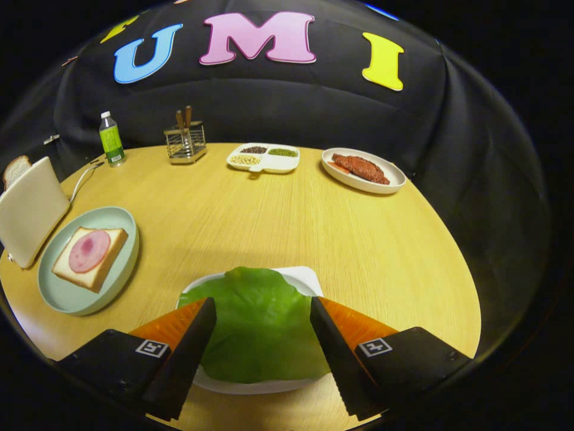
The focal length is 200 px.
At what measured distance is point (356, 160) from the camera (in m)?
0.416

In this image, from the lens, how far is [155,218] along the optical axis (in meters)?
0.259

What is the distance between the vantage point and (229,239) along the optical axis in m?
0.239

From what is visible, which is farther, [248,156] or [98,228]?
[248,156]

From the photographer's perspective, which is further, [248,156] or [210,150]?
[210,150]

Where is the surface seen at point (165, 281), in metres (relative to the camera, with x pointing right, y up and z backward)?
(-0.129, -0.082, -0.171)

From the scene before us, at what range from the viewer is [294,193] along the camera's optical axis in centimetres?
34.3

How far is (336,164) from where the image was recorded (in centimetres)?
42.8

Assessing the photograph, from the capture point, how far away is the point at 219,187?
34.3cm

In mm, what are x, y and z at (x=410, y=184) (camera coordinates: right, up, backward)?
(322, 94, -431)

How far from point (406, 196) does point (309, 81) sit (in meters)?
0.462

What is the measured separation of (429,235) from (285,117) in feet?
1.751

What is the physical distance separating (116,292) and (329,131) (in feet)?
2.236

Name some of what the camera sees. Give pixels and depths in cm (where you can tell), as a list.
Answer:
- pink ham round (88, 251)
- white tray (307, 276): 19.1 cm
- lettuce leaf (259, 325)

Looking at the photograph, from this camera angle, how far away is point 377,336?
79mm

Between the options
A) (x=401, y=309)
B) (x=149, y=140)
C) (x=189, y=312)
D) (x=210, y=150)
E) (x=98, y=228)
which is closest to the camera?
(x=189, y=312)

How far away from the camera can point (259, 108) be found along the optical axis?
520 millimetres

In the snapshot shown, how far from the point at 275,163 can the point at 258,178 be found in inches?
2.35
